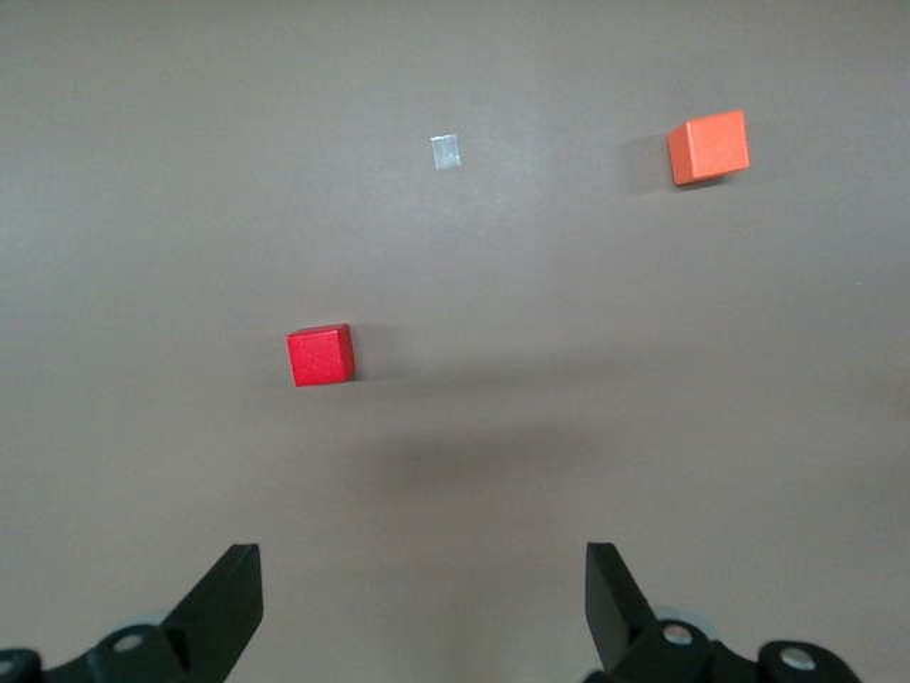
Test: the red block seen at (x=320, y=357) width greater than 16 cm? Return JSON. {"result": false}
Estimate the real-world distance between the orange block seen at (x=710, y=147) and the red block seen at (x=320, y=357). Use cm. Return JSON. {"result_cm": 38.8}
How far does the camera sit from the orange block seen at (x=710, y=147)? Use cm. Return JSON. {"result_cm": 47.2}
